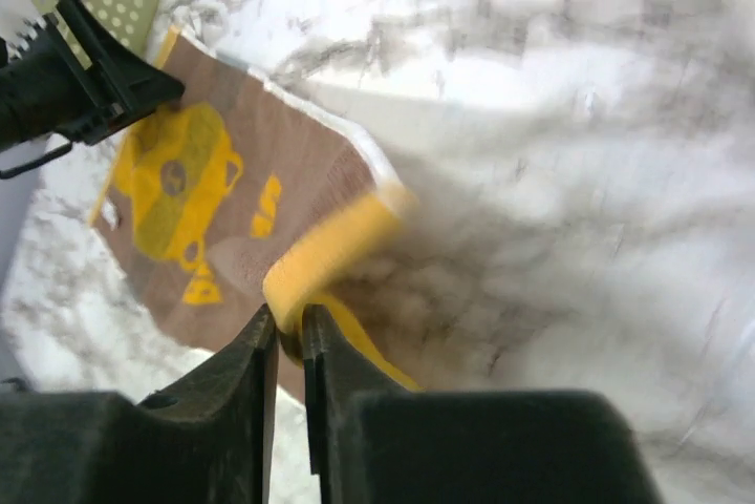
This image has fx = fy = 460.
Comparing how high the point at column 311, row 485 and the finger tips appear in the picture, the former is lower.
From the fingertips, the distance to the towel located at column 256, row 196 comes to 23.3cm.
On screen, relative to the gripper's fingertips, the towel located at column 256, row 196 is higher.
